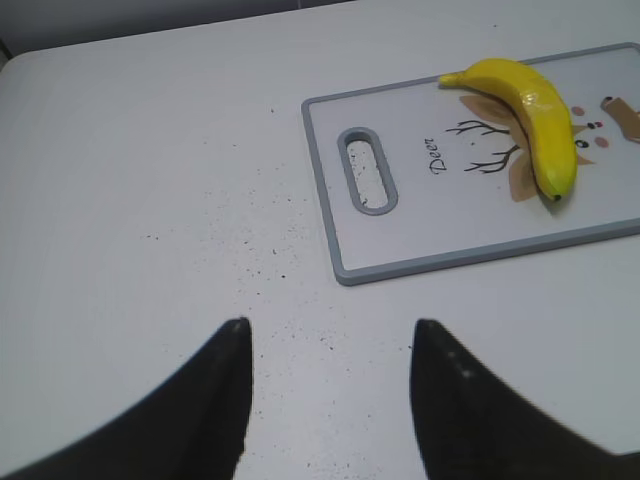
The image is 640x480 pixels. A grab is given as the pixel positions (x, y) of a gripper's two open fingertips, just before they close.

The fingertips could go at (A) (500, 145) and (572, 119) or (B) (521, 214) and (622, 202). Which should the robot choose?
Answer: A

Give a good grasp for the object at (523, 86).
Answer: [[498, 155], [591, 145]]

